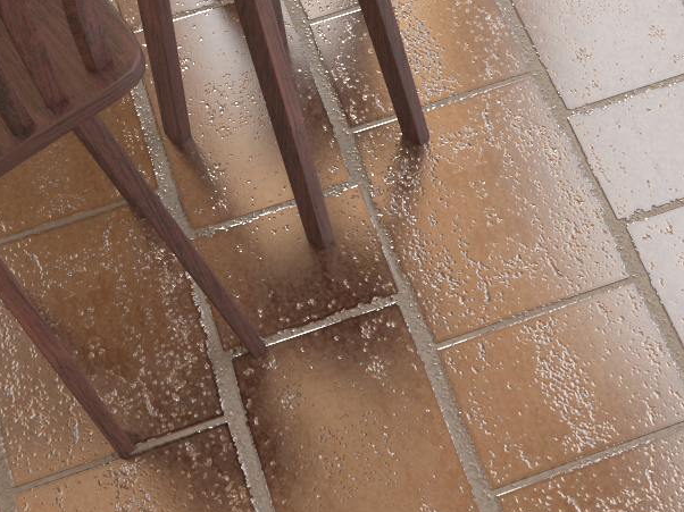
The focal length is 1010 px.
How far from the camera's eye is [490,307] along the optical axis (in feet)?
6.32

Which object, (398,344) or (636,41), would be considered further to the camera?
(636,41)

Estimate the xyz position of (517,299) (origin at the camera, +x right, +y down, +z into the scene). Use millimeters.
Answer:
(339, 83, 1930)

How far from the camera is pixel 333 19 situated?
2271 mm

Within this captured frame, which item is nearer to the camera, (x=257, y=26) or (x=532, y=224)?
(x=257, y=26)

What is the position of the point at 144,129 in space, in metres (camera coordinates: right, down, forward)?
(-0.41, -0.26, 2.19)

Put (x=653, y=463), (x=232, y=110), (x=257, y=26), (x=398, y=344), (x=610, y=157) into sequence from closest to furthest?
1. (x=257, y=26)
2. (x=653, y=463)
3. (x=398, y=344)
4. (x=610, y=157)
5. (x=232, y=110)

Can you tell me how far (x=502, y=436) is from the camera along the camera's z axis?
5.94 ft

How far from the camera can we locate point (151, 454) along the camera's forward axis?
1.86m

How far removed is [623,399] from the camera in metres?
1.82

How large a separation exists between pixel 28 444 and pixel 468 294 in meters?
0.87

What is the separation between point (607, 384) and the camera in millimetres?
1835

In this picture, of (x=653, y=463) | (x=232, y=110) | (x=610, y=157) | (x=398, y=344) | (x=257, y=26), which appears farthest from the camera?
(x=232, y=110)

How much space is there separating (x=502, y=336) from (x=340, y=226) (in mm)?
400

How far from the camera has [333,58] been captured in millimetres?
2225

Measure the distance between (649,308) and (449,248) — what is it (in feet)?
1.33

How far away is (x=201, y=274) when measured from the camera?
1.66 m

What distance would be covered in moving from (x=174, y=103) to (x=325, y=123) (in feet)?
1.05

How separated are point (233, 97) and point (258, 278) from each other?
1.44 feet

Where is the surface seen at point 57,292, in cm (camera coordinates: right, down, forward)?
(-56, 7, 203)

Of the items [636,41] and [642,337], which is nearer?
[642,337]

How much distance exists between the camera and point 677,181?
2012 millimetres

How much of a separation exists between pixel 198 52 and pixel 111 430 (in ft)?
2.94
